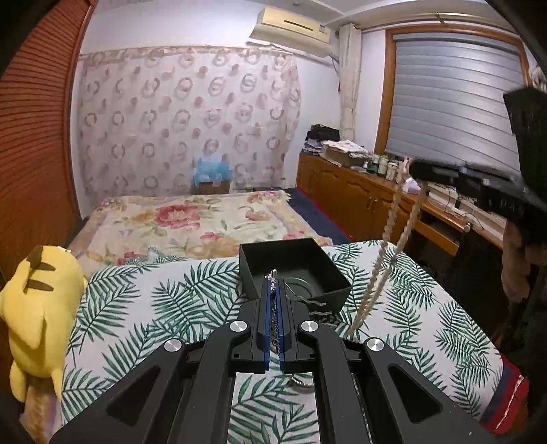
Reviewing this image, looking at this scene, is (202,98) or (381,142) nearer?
(202,98)

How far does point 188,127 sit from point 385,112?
1915 millimetres

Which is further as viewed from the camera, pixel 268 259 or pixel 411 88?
pixel 411 88

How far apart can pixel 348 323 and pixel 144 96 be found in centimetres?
217.1

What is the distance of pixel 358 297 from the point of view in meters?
0.322

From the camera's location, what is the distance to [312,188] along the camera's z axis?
2.166 meters

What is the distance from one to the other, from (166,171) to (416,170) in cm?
210.1

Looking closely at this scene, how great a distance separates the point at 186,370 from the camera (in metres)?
0.062

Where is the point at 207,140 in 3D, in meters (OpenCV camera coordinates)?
(-0.649, -0.900, 1.850)

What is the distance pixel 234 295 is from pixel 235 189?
6.549 ft

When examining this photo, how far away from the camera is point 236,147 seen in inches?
78.38

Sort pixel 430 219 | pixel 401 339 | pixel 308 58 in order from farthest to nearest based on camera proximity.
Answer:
pixel 308 58, pixel 430 219, pixel 401 339

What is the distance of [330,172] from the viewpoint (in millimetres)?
1883

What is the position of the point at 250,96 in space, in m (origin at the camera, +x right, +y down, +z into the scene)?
(-0.231, -1.355, 1.767)

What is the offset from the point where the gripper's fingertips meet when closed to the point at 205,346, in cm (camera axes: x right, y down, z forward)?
(-2.5, 0.7, -6.5)

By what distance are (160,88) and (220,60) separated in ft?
2.064

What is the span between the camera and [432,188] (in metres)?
1.313

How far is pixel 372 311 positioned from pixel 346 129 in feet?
7.053

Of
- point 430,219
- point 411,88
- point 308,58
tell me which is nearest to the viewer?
point 430,219

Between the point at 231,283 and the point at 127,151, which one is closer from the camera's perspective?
the point at 231,283

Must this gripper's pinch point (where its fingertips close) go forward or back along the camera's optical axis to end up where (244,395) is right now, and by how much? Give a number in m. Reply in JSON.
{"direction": "forward", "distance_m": 0.043}

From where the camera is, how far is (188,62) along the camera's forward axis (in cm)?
135.6

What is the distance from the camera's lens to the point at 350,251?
43.8 centimetres

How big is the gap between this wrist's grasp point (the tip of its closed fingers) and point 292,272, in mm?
237

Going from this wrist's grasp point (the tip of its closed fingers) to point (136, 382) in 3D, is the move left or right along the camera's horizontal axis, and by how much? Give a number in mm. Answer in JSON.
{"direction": "left", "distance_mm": 44}

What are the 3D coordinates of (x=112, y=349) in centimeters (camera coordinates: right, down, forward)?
(-20.4, 14.9, 17.7)

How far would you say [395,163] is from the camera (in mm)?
1549
